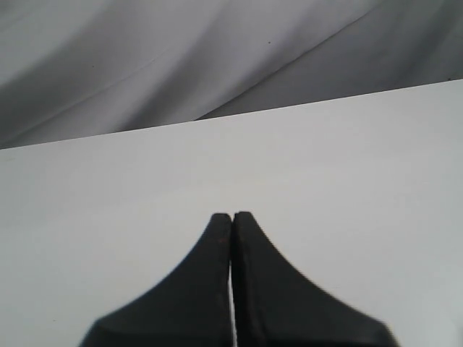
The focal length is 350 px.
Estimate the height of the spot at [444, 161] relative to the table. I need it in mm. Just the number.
0
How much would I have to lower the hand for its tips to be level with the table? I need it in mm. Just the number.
178
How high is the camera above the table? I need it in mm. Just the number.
262
